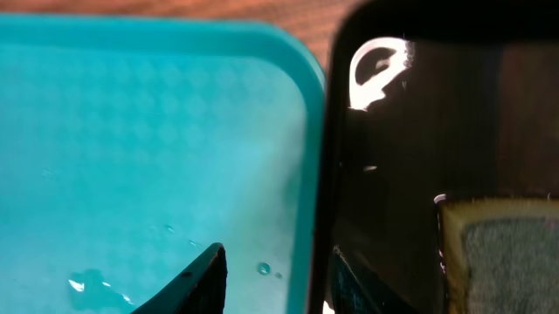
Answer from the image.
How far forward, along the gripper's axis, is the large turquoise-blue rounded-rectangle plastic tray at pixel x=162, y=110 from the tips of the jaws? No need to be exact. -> 10 cm
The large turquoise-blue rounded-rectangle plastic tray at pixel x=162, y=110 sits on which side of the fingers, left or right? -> Left
